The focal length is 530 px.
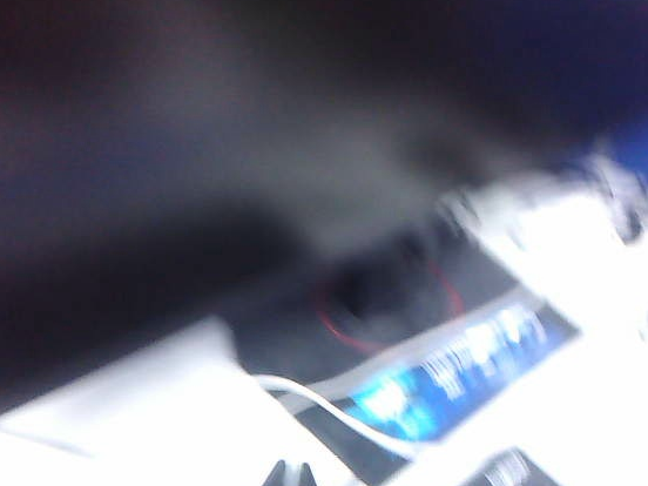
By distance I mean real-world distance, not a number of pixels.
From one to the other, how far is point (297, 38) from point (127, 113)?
7.1cm

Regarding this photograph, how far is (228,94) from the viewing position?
20.9 cm

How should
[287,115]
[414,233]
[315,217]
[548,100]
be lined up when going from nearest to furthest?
1. [287,115]
2. [315,217]
3. [548,100]
4. [414,233]

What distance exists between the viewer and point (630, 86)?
389 mm

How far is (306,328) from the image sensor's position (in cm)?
43.4

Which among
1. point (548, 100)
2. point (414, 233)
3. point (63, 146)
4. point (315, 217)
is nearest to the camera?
point (63, 146)

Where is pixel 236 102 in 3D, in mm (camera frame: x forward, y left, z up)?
(213, 34, 55)

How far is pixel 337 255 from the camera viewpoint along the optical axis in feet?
1.006

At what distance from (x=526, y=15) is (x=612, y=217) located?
0.316m

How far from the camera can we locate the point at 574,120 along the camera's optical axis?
1.211ft

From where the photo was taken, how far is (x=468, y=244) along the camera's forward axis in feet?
1.726

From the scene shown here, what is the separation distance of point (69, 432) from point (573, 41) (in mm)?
412

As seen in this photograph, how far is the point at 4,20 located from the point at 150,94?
0.156ft

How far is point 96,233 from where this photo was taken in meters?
0.210

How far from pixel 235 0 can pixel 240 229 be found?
0.328 feet

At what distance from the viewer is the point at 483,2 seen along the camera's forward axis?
0.843 feet

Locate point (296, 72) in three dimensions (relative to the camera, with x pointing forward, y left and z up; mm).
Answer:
(220, 11, 70)

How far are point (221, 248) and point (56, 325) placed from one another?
0.074 meters

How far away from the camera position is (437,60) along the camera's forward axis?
26.2 centimetres

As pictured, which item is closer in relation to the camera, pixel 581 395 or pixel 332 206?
pixel 332 206

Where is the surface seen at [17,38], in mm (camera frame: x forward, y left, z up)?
(161, 89, 60)

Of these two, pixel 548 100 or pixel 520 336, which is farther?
pixel 520 336
